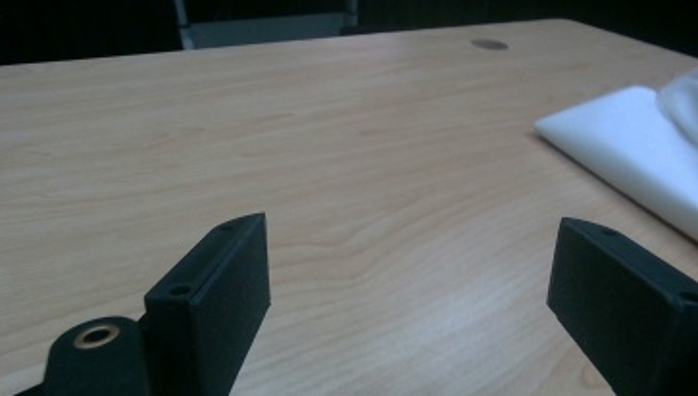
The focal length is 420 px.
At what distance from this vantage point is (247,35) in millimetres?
1855

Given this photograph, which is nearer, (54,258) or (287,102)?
(54,258)

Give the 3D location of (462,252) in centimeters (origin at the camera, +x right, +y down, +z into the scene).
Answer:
(6.1, 2.9, 22.0)

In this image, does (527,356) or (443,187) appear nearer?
(527,356)

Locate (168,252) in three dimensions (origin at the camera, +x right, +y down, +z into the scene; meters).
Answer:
(-0.091, 0.028, 0.215)

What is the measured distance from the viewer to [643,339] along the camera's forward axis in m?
0.07

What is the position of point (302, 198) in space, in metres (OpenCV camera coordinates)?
(-0.028, 0.001, 0.256)

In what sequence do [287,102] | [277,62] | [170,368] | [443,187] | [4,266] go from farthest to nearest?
[277,62]
[287,102]
[443,187]
[4,266]
[170,368]

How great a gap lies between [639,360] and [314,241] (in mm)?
171

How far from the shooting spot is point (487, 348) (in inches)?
6.79

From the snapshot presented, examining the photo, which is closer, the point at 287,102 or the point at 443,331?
the point at 443,331

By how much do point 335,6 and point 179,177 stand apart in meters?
1.83

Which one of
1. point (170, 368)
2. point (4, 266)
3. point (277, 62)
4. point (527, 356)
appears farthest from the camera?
point (277, 62)

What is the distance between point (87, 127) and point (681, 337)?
14.32 inches

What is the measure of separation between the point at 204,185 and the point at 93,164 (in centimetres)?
8.0

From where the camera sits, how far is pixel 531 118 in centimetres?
36.3

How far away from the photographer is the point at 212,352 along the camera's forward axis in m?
0.07

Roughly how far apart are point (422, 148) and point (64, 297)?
0.23 metres

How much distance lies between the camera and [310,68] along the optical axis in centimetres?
44.2

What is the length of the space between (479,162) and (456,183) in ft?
0.12

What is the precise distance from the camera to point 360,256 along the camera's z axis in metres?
0.22

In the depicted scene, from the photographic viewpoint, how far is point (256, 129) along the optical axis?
1.069 ft

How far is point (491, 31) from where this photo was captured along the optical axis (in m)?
0.60
